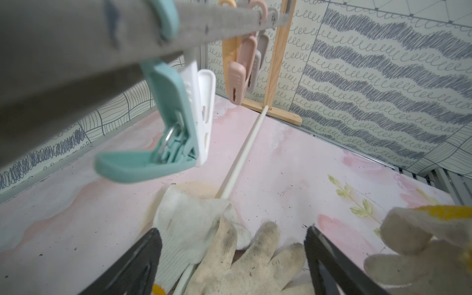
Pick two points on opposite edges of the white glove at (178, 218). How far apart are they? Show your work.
True size ≈ 10.2 cm
Edge pixels: (164, 193), (202, 258)
Size in pixels = √((202 - 164)² + (258 - 193)²) = 75 px
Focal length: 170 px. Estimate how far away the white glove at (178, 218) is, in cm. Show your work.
Distance from the camera = focal length × true size / size in pixels = 170 × 10.2 / 75 = 23.1 cm
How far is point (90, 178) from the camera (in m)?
0.298
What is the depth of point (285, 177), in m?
0.349
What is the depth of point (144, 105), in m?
0.460
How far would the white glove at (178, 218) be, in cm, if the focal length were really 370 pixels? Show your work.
Distance from the camera = focal length × true size / size in pixels = 370 × 10.2 / 75 = 50.3 cm
